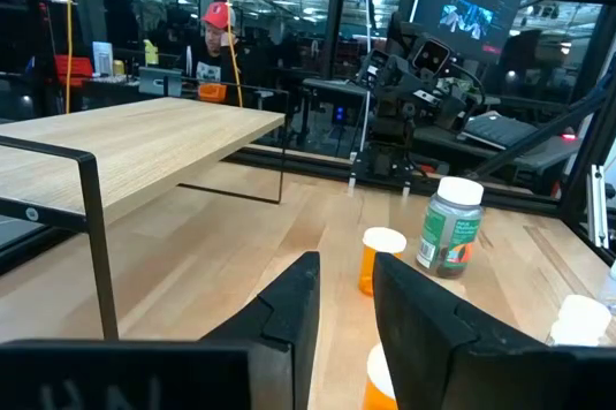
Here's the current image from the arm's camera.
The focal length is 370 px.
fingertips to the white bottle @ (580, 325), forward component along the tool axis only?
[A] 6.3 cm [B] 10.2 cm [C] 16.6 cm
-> [C] 16.6 cm
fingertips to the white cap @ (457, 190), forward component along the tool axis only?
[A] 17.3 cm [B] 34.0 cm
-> [B] 34.0 cm
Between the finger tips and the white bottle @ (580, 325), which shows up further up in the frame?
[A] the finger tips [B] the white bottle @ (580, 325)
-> [A] the finger tips
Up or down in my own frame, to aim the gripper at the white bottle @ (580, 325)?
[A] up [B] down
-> [B] down
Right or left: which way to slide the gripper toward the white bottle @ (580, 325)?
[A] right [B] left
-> [A] right
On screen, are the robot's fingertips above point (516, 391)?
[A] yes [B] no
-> [A] yes
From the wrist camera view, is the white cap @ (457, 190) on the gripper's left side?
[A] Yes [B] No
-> [B] No
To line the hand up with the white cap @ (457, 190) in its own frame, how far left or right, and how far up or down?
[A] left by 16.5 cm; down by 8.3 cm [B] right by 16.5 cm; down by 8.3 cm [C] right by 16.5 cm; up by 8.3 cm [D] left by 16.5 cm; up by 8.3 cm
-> [B] right by 16.5 cm; down by 8.3 cm
